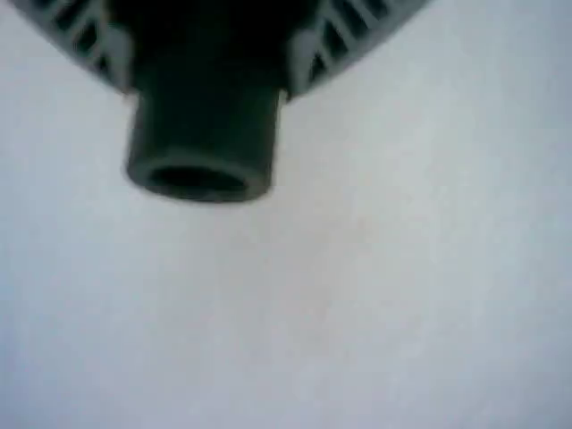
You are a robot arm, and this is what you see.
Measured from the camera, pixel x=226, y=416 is 22.2 cm away.
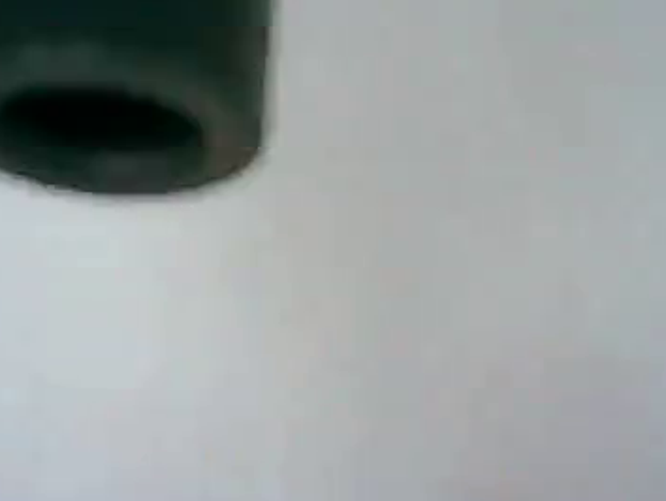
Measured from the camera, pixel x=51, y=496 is 23.5 cm away.
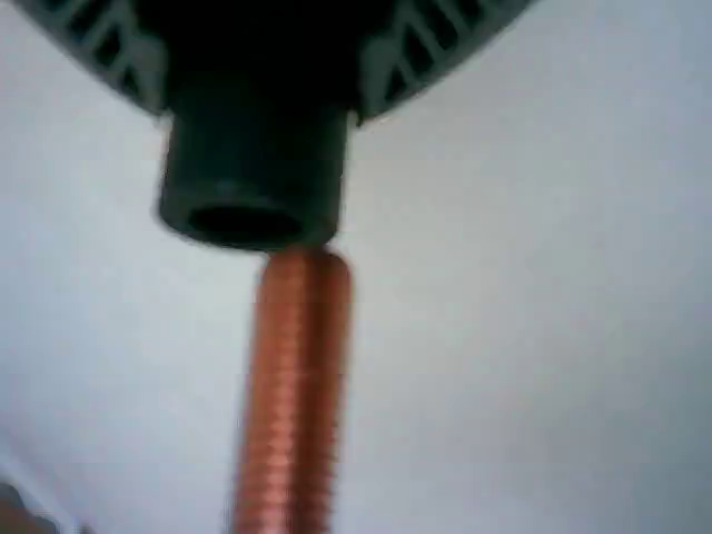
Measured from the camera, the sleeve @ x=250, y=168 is 6.8 cm away.
